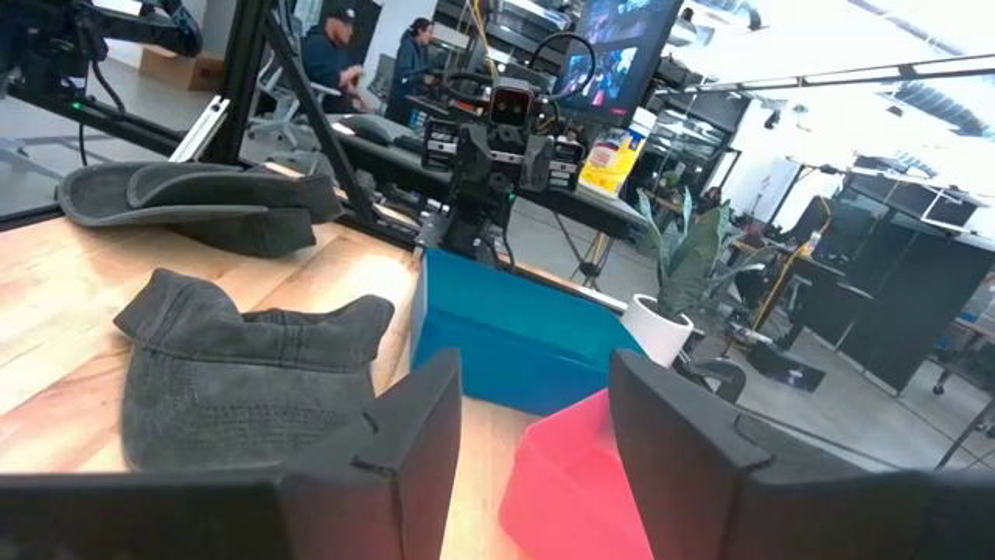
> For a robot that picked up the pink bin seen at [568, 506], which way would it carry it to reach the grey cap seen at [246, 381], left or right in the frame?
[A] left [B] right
A
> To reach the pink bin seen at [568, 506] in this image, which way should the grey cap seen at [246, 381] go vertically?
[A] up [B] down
B
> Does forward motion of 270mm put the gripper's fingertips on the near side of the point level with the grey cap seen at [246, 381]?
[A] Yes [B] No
B
